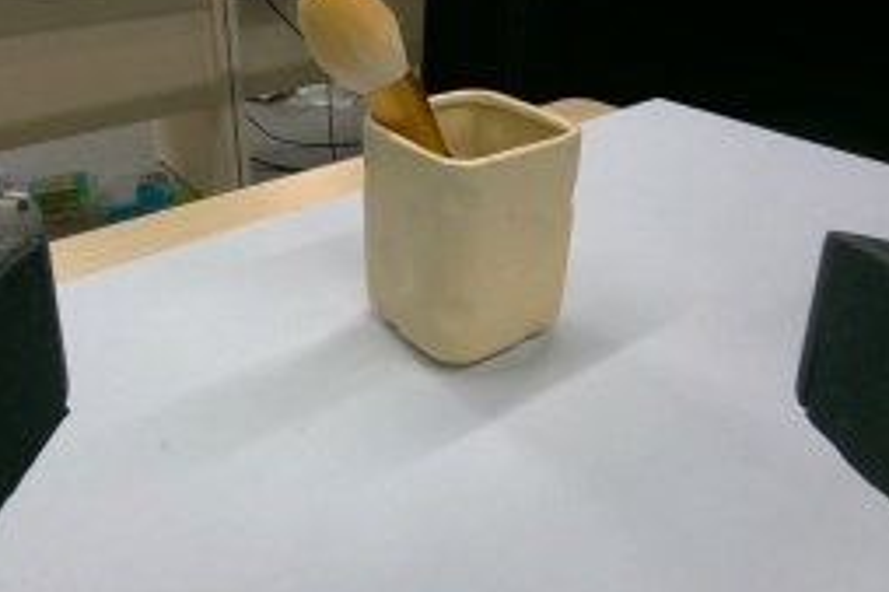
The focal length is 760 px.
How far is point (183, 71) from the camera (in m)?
1.70
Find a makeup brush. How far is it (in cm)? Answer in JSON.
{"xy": [348, 19], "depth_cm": 32.5}
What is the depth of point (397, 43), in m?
0.34
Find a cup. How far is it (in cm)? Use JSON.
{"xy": [467, 211], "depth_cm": 31.9}
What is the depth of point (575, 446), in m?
0.32
